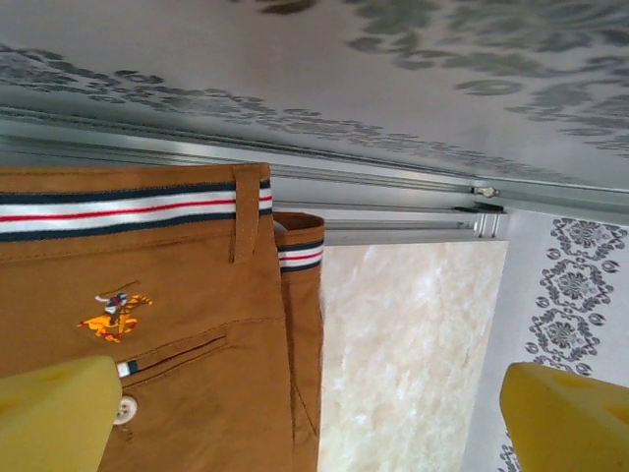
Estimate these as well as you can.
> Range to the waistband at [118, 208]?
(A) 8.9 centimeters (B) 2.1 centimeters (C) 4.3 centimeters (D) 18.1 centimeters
D
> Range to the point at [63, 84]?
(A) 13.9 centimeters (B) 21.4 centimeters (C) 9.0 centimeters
A
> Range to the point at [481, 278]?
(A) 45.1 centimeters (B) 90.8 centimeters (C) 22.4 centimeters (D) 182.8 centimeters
A
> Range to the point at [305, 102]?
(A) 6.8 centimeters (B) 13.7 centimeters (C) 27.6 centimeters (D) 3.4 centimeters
B
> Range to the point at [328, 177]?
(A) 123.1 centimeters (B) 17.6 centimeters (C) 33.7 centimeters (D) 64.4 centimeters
C
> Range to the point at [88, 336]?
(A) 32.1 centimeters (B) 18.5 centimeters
B
